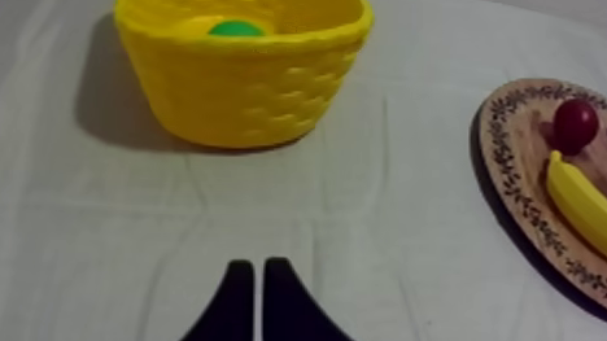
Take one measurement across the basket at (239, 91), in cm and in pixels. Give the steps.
Physical size: about 17.2 cm
Edge pixels: (116, 22), (358, 49)
Size in pixels = sqrt((358 - 116)^2 + (49 - 22)^2) = 244 px
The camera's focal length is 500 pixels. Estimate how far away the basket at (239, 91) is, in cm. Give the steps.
Distance from the camera = focal length * physical size / size in pixels = 500 * 17.2 / 244 = 35.2 cm
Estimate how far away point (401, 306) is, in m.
0.318
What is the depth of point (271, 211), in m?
0.368
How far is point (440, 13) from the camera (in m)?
0.634
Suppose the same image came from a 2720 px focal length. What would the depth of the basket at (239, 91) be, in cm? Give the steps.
Distance from the camera = focal length * physical size / size in pixels = 2720 * 17.2 / 244 = 191.7 cm
